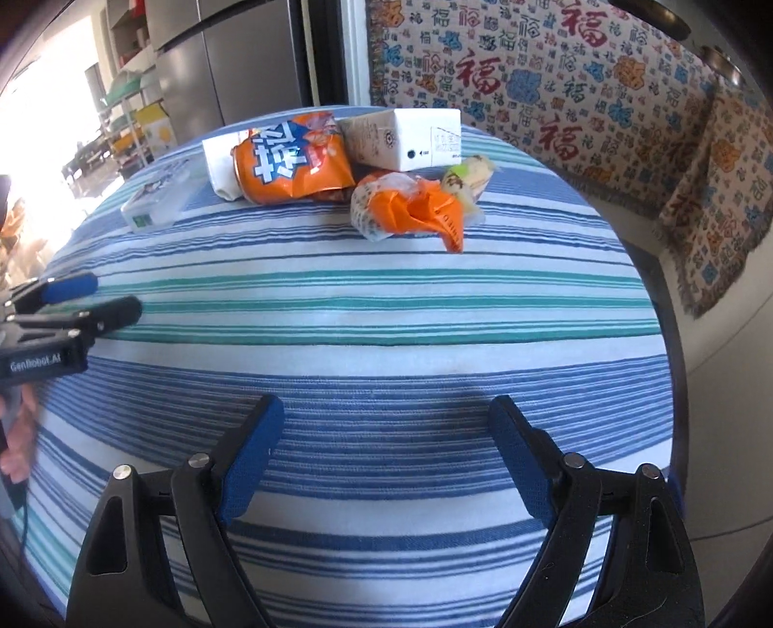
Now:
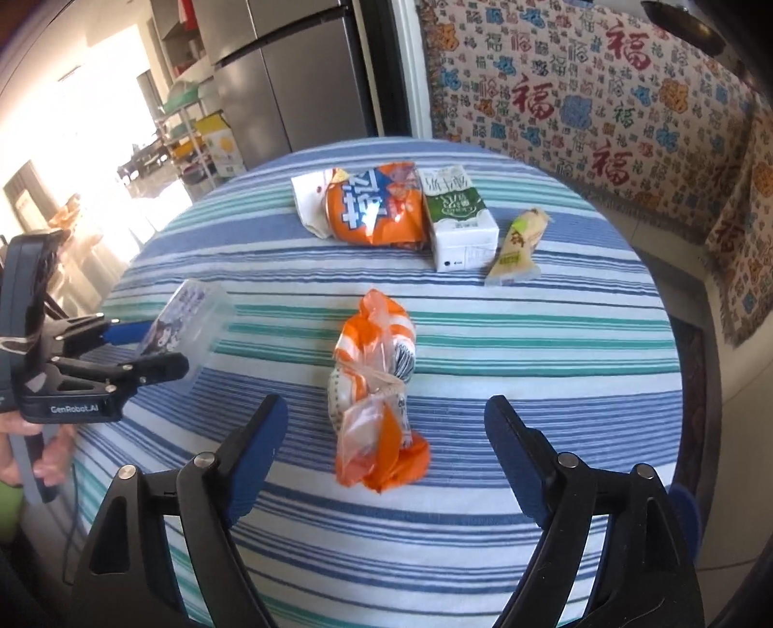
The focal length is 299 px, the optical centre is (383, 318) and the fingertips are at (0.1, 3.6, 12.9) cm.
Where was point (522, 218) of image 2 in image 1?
[461, 162]
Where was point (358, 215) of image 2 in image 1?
[273, 166]
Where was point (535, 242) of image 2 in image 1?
[478, 191]
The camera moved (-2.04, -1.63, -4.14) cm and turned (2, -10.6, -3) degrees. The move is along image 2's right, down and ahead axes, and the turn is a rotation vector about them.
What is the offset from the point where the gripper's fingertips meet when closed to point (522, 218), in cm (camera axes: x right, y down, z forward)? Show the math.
In image 1: (461, 162)
Lens distortion: too large to triangulate
Depth by eye ~ 21.3 cm
Right of the camera ~ 11.2 cm
Down from the camera ~ -8.1 cm
From the fingertips = (right, down, depth) - fingertips = (11.2, -8.1, 21.3) - (0.1, 3.6, 12.9) = (11.1, -11.7, 8.4) cm
Would closing now pinch that exact spot? no
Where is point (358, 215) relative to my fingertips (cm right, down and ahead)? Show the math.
In image 1: (273, 166)
Lens distortion: too large to triangulate
Depth by eye ~ 22.2 cm
Right of the camera ~ -2.0 cm
Down from the camera ~ -8.0 cm
From the fingertips = (right, down, depth) - fingertips = (-2.0, -8.0, 22.2) - (0.1, 3.6, 12.9) = (-2.1, -11.6, 9.3) cm
Would closing now pinch that exact spot? no
